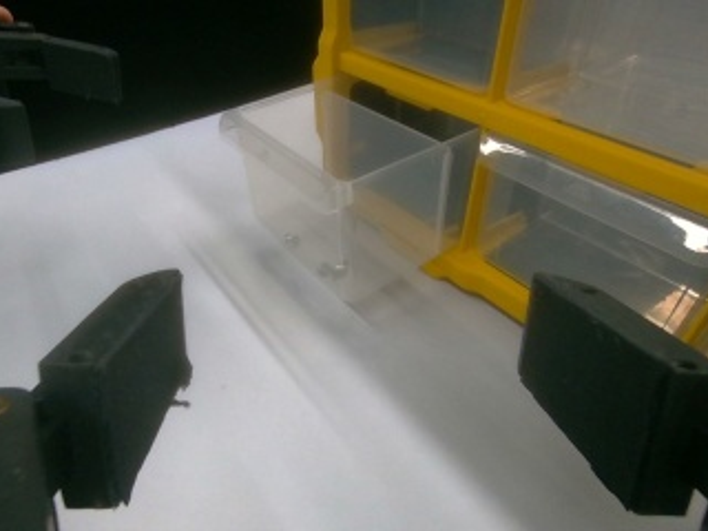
**Distance, the spot at (383,324) to the spot at (452,259) (centimetres)?**
5.8 centimeters

**Say the depth of the spot at (452,259). Use centimetres.**
30.4 centimeters

**Depth estimate for the spot at (253,408), please. Use centimetres.**
24.8 centimeters

**Say which is nearer to the lens: the spot at (383,324) or the spot at (609,454).**
The spot at (609,454)

**How far apart, point to point, are the spot at (492,222) and the spot at (381,405) (centimetres)?**
12.2 centimeters

**What distance is the spot at (381,405) from the camera at (centimetres)?**
25.1 centimeters

